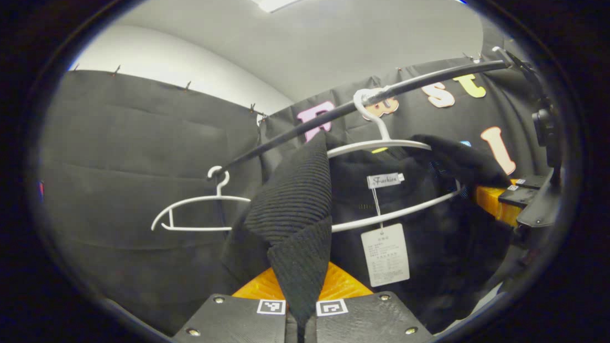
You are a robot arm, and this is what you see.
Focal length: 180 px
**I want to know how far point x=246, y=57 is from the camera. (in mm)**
1931

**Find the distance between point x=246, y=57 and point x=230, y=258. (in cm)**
274.4

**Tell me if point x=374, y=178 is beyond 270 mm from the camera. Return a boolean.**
false

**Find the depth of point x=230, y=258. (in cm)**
13.6

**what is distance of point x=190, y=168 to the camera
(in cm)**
78.2

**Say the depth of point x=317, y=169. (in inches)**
5.0

